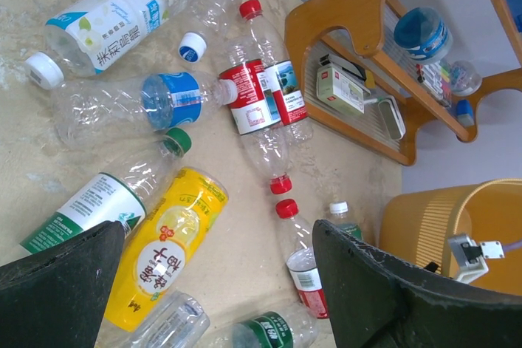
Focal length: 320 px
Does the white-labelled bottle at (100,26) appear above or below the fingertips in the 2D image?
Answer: Above
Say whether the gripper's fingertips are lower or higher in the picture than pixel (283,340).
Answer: Higher
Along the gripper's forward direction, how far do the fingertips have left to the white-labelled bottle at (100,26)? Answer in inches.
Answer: 8.5 inches
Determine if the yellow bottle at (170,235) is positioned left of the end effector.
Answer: Yes
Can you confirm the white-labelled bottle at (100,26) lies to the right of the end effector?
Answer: No
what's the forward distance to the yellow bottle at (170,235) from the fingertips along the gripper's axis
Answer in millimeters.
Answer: 86 millimeters
